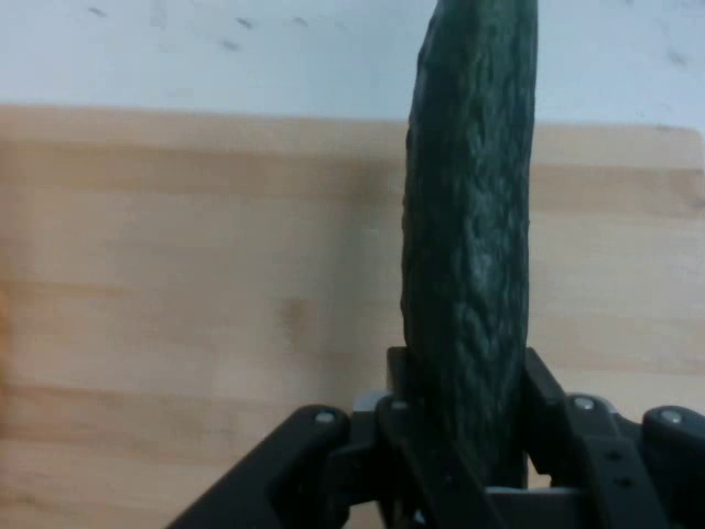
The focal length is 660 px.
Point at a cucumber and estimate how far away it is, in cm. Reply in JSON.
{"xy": [470, 120], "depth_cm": 15.3}
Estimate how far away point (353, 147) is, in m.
0.325
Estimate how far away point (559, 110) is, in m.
0.326
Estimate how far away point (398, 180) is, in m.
0.320
